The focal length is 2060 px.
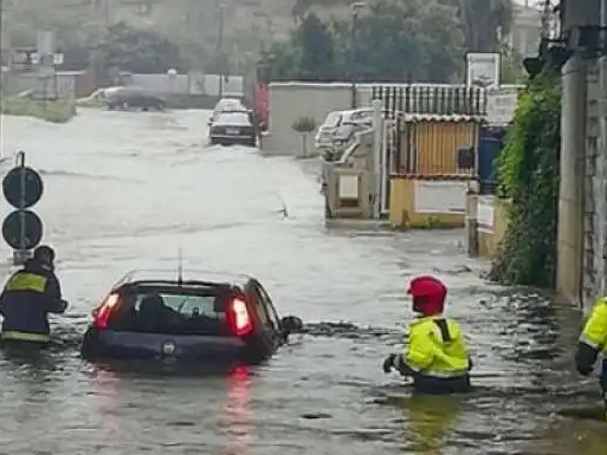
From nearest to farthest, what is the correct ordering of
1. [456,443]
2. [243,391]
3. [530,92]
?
[456,443] → [243,391] → [530,92]

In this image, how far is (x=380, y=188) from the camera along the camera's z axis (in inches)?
1780

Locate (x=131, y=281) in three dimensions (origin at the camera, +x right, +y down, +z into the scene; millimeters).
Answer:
(-1496, 475, 17934)

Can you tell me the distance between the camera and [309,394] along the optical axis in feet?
56.7

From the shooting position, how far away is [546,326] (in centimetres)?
2426

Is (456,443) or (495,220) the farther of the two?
(495,220)

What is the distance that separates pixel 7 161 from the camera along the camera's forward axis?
7059cm

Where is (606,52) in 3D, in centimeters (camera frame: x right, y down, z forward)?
(333, -193, 2275)

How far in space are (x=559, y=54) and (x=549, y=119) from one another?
4113 millimetres

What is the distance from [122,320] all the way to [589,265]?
29.3ft

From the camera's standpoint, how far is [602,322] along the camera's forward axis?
13.8 metres

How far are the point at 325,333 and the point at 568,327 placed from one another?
119 inches

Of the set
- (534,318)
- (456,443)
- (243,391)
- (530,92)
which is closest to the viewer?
(456,443)

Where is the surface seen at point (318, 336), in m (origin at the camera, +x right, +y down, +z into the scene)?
(0.17, 1.19, 22.62)

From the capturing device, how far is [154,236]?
3971 centimetres

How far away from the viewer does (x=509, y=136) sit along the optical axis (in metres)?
31.2

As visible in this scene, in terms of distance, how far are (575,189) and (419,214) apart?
1717cm

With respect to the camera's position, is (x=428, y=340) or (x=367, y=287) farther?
(x=367, y=287)

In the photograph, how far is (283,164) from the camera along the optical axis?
69.8m

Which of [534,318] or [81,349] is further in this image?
[534,318]

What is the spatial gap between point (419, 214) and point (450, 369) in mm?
26300

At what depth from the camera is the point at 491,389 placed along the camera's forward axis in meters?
18.0

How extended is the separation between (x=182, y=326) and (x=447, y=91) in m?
35.7
